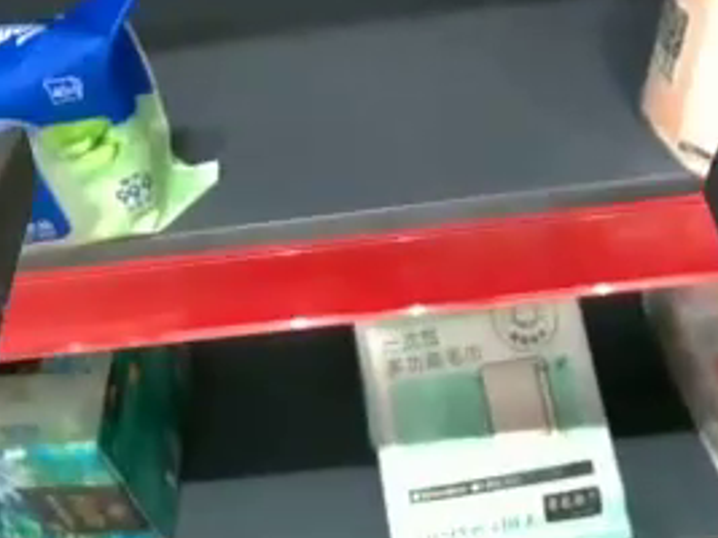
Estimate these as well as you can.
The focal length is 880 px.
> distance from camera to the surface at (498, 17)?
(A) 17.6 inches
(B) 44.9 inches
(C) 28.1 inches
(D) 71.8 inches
(A) 17.6 inches
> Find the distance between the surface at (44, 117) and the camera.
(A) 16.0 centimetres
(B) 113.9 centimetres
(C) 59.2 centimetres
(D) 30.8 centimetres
(D) 30.8 centimetres
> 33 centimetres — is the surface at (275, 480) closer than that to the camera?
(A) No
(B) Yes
(A) No
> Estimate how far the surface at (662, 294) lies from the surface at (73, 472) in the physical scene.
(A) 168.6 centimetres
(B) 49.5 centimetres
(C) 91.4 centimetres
(B) 49.5 centimetres
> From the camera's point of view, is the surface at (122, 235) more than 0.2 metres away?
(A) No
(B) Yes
(B) Yes
